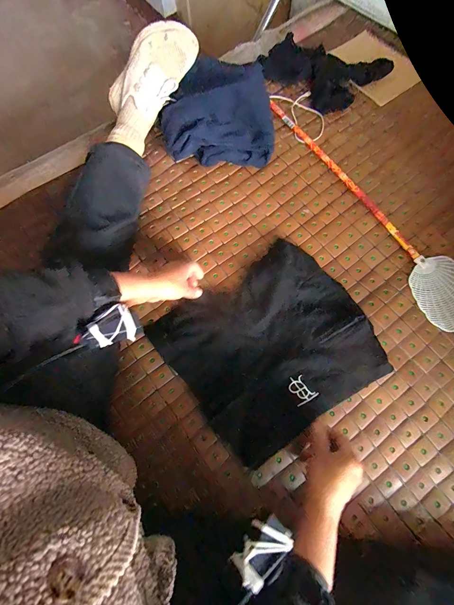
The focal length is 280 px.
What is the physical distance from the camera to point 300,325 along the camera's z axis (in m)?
0.483

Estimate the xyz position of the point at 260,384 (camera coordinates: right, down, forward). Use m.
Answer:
(0.056, 0.137, 0.460)

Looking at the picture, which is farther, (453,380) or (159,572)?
(453,380)

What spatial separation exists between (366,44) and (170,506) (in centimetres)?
108.4

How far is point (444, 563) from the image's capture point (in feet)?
1.221

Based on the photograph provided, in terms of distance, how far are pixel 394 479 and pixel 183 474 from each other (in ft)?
1.083

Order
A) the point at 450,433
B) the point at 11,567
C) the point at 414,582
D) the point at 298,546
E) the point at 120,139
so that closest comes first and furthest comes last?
the point at 11,567
the point at 298,546
the point at 414,582
the point at 450,433
the point at 120,139

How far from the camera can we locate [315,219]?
569 mm

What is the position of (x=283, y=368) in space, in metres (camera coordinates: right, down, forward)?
(0.094, 0.111, 0.465)

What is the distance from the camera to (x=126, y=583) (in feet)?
0.650

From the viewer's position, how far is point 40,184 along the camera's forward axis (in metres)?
0.623

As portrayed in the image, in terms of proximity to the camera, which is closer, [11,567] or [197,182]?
[11,567]

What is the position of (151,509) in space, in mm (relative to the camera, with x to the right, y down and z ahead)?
(-114, 312, 417)

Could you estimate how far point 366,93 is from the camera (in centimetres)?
65.7

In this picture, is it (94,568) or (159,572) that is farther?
(159,572)

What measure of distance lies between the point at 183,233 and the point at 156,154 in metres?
0.217

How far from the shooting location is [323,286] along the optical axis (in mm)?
507

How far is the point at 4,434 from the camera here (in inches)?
7.44

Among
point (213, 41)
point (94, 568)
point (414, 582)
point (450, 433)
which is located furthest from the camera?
point (213, 41)

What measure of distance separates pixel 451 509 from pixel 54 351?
2.011 ft

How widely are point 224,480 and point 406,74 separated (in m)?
0.945

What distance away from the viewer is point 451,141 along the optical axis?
1.934 ft

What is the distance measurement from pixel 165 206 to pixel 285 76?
1.512 feet
